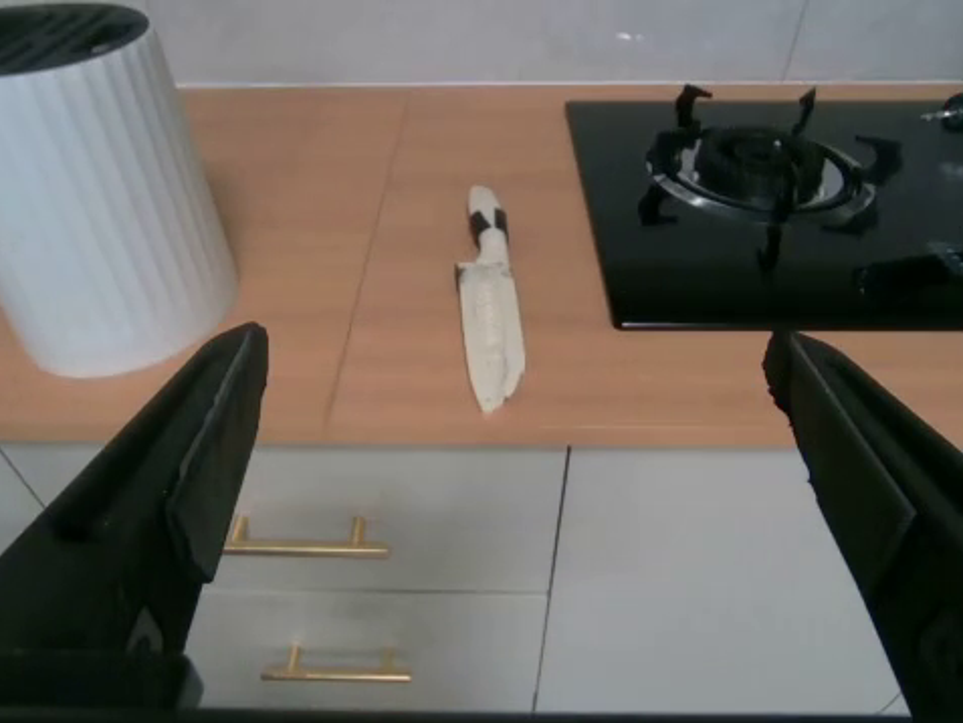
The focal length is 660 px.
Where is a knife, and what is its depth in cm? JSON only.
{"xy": [491, 322], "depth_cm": 47.2}
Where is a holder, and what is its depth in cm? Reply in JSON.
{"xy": [55, 182], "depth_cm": 35.6}
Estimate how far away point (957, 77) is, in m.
0.838
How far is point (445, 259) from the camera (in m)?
0.550
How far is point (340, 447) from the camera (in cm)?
42.9
